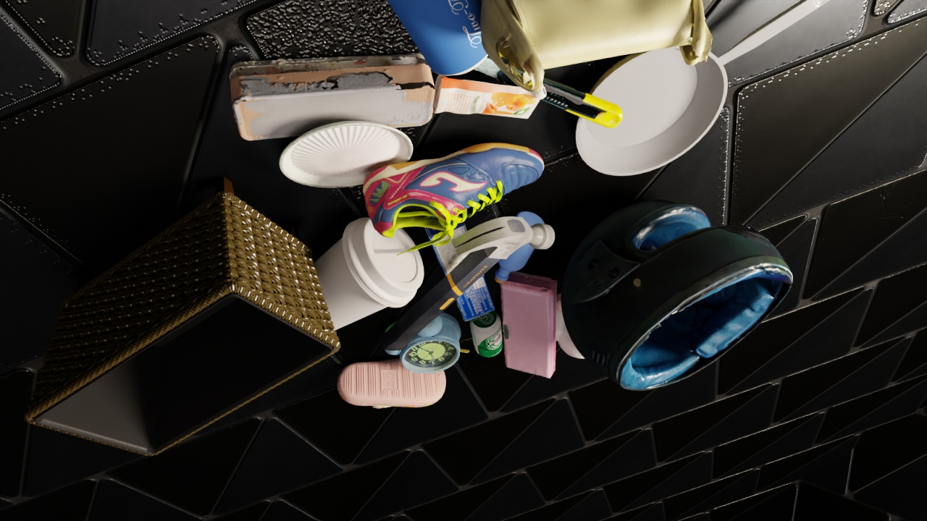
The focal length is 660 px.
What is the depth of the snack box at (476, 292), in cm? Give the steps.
Edge pixels: (431, 229), (469, 321)
True span across the view ≈ 14.8 cm
Apparent span = √((469 - 431)² + (321 - 229)²) = 100 px
Depth = focal length × true span / apparent span = 660 × 14.8 / 100 = 97.7 cm
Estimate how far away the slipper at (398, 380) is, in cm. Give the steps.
Edge pixels: (337, 384), (446, 382)
True span across the view ≈ 19.7 cm
Apparent span = √((446 - 337)² + (384 - 382)²) = 109 px
Depth = focal length × true span / apparent span = 660 × 19.7 / 109 = 119.3 cm
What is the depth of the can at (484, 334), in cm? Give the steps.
Edge pixels: (490, 312), (490, 357)
True span across the view ≈ 8.0 cm
Apparent span = 357 - 312 = 45 px
Depth = focal length × true span / apparent span = 660 × 8.0 / 45 = 117.3 cm
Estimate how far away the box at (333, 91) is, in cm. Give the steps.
Edge pixels: (232, 103), (435, 85)
True span across the view ≈ 22.3 cm
Apparent span = √((435 - 232)² + (103 - 85)²) = 204 px
Depth = focal length × true span / apparent span = 660 × 22.3 / 204 = 72.1 cm
